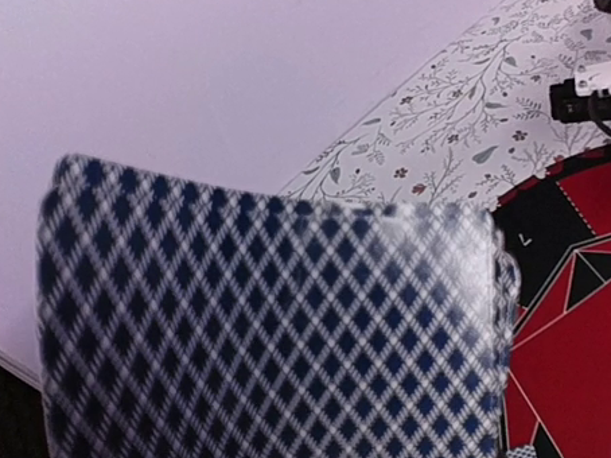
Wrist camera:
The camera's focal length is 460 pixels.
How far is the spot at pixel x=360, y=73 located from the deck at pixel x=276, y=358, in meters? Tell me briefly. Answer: Roughly 0.592 meters.
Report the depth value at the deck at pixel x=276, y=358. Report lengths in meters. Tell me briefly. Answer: Close to 0.056 meters.
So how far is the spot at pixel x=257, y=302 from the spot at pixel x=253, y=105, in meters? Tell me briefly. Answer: They're about 0.523 meters apart.
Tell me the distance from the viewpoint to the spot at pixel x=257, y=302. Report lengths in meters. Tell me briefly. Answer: It's roughly 0.057 meters from the lens.
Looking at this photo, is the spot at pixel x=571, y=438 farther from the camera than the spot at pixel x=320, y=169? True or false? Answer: false
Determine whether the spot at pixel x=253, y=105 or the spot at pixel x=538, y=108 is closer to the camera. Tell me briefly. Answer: The spot at pixel x=538, y=108 is closer to the camera.
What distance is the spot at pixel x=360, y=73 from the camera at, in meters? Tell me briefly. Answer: The camera is 0.597 meters from the spot at pixel x=360, y=73.
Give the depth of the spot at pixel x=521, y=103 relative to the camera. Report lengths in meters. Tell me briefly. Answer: Roughly 0.480 meters from the viewpoint.
